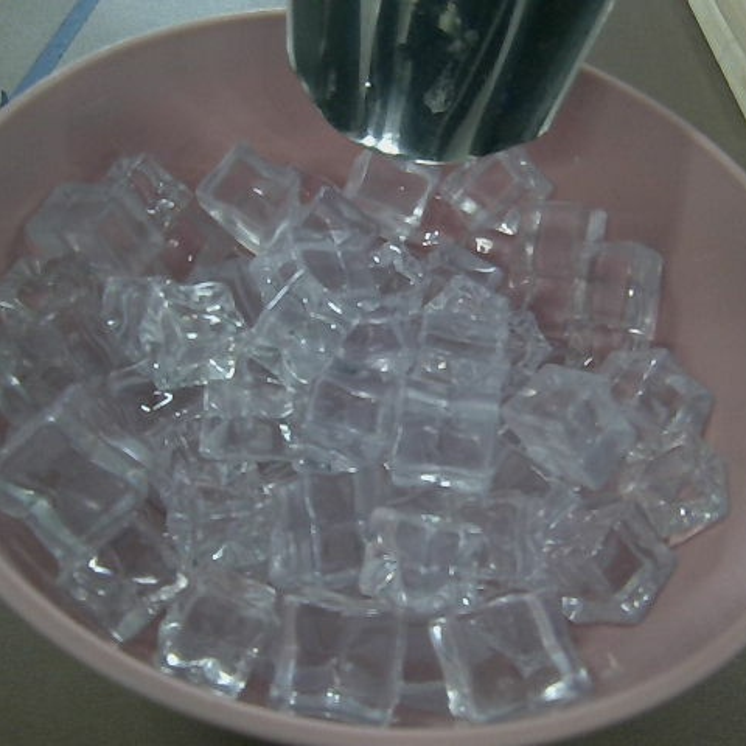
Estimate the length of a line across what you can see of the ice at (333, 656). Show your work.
Actual size ≈ 2.4 cm
Opposite edges: (279, 649), (401, 665)
Apparent size = √((401 − 279)² + (665 − 649)²) = 123 px
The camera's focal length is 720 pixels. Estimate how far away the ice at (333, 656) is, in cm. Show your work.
Distance from the camera = focal length × actual size / apparent size = 720 × 2.4 / 123 = 14.0 cm
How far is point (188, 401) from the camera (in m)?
0.172
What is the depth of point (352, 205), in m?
0.221
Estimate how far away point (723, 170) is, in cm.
19.4
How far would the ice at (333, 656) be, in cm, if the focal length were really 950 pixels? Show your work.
Distance from the camera = focal length × actual size / apparent size = 950 × 2.4 / 123 = 18.5 cm
